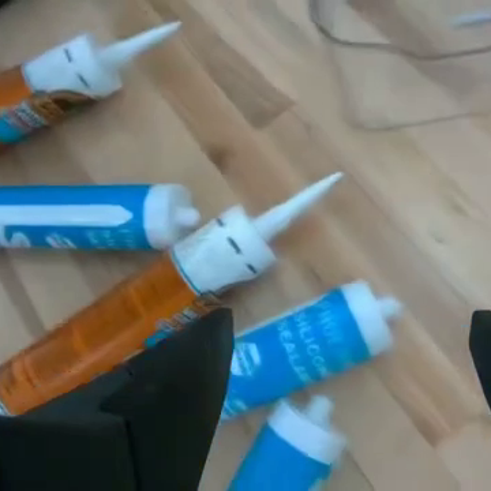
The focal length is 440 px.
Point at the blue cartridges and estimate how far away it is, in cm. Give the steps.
Location: (302, 340)
Opposite edges: (287, 312), (319, 381)
Size in the image = sqrt((319 - 287)**2 + (381 - 312)**2) = 76 px
Actual size ~ 4.6 cm
Depth = focal length * actual size / size in the image = 440 * 4.6 / 76 = 26.6 cm
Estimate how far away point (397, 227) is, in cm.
32.3
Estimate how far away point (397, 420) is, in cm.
28.7
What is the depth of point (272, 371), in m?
0.26
